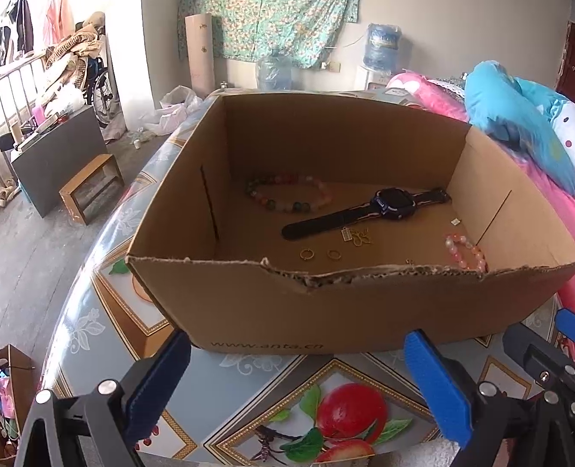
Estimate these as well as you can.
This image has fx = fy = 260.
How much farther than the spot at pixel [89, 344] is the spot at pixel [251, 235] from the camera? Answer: The gap is 10.2 cm.
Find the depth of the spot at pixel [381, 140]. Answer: About 28.6 cm.
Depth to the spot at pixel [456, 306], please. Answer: About 12.7 cm from the camera.
